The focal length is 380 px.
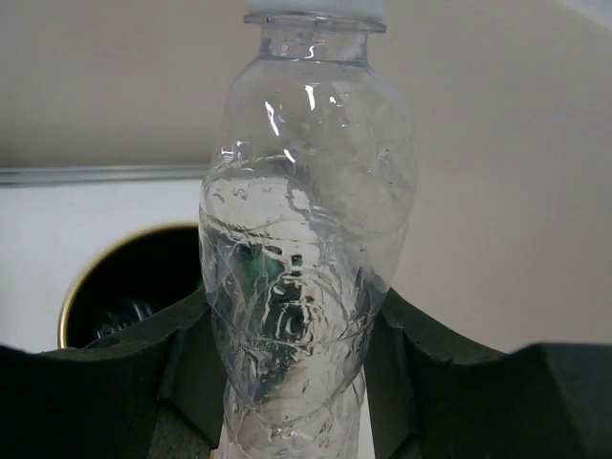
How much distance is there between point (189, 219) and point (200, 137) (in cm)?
21.7

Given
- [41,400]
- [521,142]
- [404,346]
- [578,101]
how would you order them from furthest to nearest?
[521,142], [578,101], [404,346], [41,400]

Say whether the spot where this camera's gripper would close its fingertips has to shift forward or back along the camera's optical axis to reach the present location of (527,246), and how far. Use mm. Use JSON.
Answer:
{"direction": "forward", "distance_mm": 302}

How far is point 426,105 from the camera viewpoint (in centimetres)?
56.7

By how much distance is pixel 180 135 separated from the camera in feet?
2.73

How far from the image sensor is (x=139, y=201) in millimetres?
743

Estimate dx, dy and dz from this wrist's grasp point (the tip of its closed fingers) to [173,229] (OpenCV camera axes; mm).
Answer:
(-150, -17, 264)

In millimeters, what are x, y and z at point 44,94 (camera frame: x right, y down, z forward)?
(-482, -237, 662)

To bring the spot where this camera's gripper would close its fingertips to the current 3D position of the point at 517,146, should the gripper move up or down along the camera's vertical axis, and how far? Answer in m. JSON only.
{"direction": "up", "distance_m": 0.115}

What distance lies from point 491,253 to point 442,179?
0.13 m

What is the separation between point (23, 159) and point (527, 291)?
0.91m

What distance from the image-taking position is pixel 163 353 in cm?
7.1

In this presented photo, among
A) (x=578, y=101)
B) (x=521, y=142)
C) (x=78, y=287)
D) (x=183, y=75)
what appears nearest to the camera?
(x=78, y=287)

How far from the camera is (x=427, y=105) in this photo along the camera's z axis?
1.855ft

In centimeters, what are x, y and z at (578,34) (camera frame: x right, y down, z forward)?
(29.3, -21.4, 41.3)

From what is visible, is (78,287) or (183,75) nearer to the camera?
(78,287)

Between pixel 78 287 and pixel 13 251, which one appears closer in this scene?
pixel 78 287

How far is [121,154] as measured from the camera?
0.81 metres

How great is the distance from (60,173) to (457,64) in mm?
756

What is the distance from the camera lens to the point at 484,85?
0.48 m

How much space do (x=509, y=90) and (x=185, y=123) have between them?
0.64 meters

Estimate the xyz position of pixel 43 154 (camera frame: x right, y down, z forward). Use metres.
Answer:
(-0.544, -0.145, 0.744)

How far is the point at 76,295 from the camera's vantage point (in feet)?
1.09

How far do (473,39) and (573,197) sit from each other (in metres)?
0.24

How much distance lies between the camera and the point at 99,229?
0.67 meters

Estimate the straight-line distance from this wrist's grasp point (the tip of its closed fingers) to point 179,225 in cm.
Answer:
30.2

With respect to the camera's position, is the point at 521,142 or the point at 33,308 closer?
the point at 521,142
